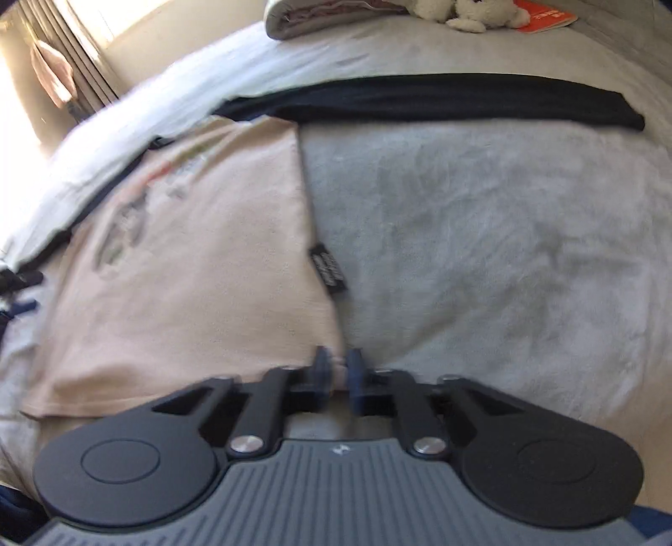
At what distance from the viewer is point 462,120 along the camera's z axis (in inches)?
10.42

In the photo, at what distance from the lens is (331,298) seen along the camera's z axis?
0.644 feet

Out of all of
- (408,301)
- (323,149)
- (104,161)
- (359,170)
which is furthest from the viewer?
(104,161)

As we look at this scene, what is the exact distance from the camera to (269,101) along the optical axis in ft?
1.309

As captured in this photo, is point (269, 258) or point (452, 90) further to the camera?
point (452, 90)

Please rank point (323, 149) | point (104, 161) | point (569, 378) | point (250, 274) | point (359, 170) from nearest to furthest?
1. point (569, 378)
2. point (250, 274)
3. point (359, 170)
4. point (323, 149)
5. point (104, 161)

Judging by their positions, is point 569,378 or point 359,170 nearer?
point 569,378

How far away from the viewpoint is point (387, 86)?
0.335m

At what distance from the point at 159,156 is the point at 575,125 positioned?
579mm

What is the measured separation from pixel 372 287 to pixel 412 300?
0.087 feet

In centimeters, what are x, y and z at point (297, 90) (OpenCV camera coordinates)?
(-5.8, -27.1, 38.7)

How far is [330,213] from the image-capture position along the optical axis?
0.785ft

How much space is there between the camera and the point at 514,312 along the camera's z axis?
0.522ft

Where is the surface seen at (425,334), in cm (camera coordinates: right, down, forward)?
(4.9, 3.1, 16.9)

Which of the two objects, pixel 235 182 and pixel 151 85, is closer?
pixel 235 182

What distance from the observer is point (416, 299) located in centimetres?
18.2

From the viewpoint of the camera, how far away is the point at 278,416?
69mm

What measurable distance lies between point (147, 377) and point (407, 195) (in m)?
0.230

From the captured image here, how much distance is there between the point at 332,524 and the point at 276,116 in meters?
0.380

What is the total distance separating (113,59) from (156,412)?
9.852 feet

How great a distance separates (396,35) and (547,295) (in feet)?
1.831

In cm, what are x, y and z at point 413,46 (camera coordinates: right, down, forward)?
(12.5, -38.7, 40.3)

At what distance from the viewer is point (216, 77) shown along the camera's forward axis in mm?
632
